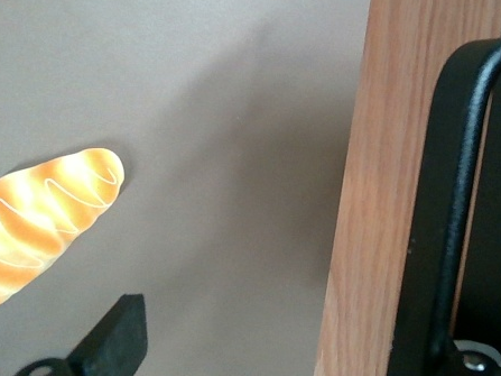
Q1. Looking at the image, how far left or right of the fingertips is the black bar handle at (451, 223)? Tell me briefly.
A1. Something like 5cm to the right.

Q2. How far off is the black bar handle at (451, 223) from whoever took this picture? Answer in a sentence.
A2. Its depth is about 10cm.

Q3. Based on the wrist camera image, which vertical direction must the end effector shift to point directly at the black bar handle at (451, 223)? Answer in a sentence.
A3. That's a move up.

